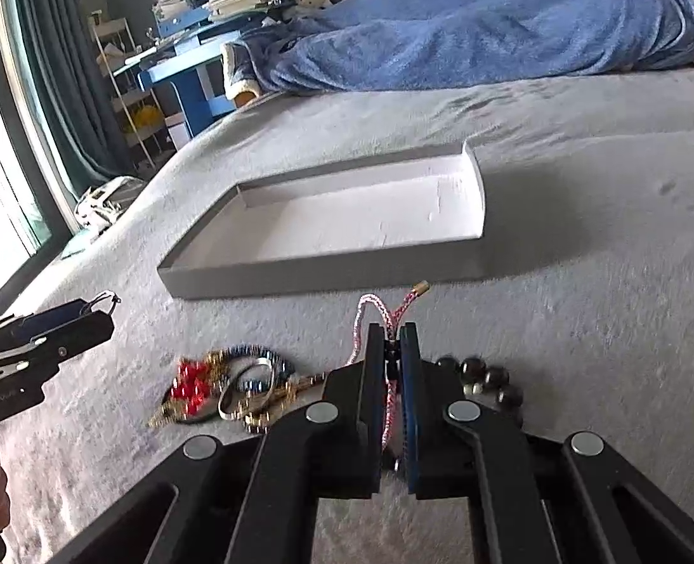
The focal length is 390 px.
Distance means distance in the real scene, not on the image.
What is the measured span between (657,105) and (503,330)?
1.879 feet

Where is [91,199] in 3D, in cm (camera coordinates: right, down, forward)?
(-125.0, -35.6, 156.4)

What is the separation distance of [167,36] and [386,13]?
124.5 cm

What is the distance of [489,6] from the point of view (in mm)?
792

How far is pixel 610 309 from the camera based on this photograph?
0.21 m

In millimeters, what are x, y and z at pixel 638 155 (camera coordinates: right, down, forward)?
(337, -140, 343)

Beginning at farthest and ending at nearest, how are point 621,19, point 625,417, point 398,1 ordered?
point 398,1
point 621,19
point 625,417

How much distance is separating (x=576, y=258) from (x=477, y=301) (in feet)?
0.28

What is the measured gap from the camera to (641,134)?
1.254 feet

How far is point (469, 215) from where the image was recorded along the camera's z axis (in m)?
0.33

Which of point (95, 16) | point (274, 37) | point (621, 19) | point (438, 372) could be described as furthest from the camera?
point (95, 16)

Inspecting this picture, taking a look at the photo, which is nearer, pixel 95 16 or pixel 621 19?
pixel 621 19

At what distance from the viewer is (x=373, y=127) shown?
0.62m

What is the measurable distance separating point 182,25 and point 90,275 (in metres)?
1.70

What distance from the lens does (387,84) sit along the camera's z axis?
0.91 meters

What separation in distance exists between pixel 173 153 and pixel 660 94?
2260 mm

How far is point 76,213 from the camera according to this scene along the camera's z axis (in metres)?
1.54

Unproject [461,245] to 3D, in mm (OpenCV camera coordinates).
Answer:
(75, -23, 250)

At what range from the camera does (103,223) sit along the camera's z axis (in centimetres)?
143.3

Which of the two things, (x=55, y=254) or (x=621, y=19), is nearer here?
(x=621, y=19)

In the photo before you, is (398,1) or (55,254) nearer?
(398,1)

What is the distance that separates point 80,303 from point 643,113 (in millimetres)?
731

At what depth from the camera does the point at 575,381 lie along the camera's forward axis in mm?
179
